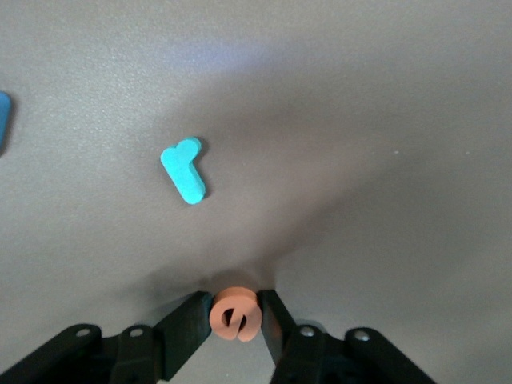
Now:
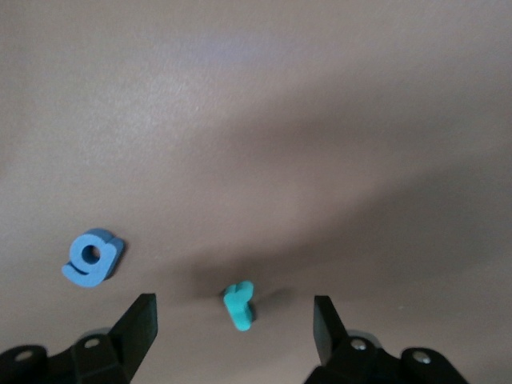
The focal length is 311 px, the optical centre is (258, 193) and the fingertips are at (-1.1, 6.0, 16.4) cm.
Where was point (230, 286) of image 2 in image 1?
[168, 147]
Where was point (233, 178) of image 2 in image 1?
out of view
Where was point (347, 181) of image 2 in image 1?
out of view
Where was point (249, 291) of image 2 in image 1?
[194, 146]
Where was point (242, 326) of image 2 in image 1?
[192, 197]
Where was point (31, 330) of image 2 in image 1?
out of view
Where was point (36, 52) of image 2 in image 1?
out of view
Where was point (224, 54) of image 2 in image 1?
out of view
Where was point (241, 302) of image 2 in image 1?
[184, 159]
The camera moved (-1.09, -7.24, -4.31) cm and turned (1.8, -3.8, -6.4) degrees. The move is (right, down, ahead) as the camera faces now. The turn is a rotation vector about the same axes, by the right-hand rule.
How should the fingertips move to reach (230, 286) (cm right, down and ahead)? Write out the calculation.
Same point in image 1: (168, 147)
Lens distortion: small
Without the rotation = (168, 147) rotated by (-1.8, 3.8, 6.4) degrees = (195, 149)
Parallax in y = 149 - 286 = -137 px
Pixels from centre = 149 - 193 = -44 px
Depth = (focal length × move down - pixels from centre × move ahead) / parallax = (311 × (-7.24) - (-44) × (-4.31)) / (-137) = (-2251.64 - 189.64) / (-137) = -2441.28 / (-137) = 17.8 cm
Right of the camera = (x - centre x) × depth / focal length = (230 - 258) × 17.8 / 311 = -1.6 cm
Down from the camera = (y - centre y) × depth / focal length = (286 - 193) × 17.8 / 311 = 5.3 cm
Offset = (right, down, depth) - fingertips = (-1.6, 5.3, 17.8) - (-1.1, 6.0, 16.4) = (-0.5, -0.7, 1.4) cm
Between the fingers? maybe
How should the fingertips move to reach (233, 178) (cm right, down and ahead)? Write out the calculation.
Same point in image 1: out of view, so can't triangulate
Depth ≈ 16.1 cm
Right of the camera = (x - centre x) × depth / focal length = (233 - 258) × 16.1 / 311 = -1.3 cm
Down from the camera = (y - centre y) × depth / focal length = (178 - 193) × 16.1 / 311 = -0.8 cm
Offset = (right, down, depth) - fingertips = (-1.3, -0.8, 16.1) - (-1.1, 6.0, 16.4) = (-0.2, -6.8, -0.3) cm
Between the fingers? no
